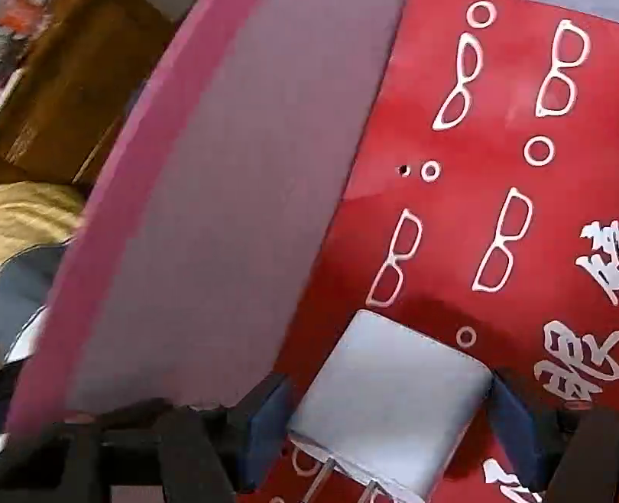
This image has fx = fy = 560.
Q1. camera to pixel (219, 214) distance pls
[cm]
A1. around 16.7 cm

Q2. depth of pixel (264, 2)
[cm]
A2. around 14.9 cm

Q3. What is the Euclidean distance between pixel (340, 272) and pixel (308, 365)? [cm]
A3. around 3.4 cm

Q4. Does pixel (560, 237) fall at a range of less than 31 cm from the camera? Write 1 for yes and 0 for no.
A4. 1

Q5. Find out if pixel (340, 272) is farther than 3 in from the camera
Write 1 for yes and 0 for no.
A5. 1

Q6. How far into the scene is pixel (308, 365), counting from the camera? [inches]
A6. around 7.7 in

